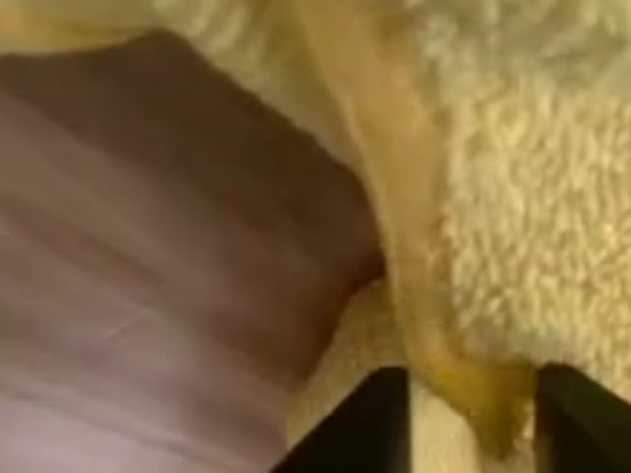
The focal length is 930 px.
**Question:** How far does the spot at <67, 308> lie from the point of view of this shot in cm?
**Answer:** Roughly 11.7 cm.

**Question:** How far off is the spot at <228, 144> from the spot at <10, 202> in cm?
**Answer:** Roughly 2.4 cm.

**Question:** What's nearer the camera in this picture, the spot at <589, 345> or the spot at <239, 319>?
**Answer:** The spot at <589, 345>.

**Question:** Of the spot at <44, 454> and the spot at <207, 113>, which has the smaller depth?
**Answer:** The spot at <207, 113>.

